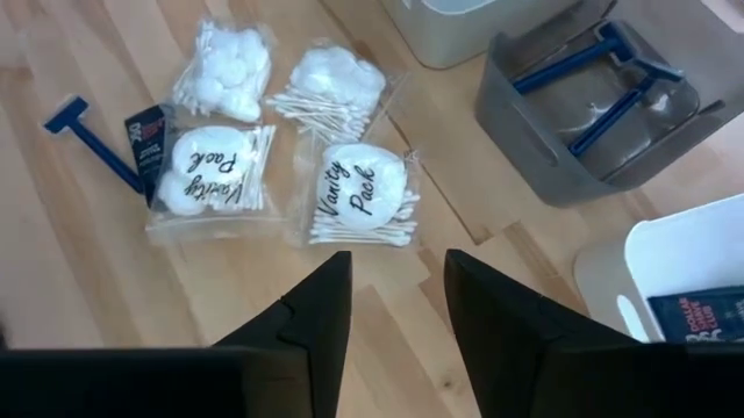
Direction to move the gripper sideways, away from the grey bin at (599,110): left.
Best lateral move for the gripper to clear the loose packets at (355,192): right.
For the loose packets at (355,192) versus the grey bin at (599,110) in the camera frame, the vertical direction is down.
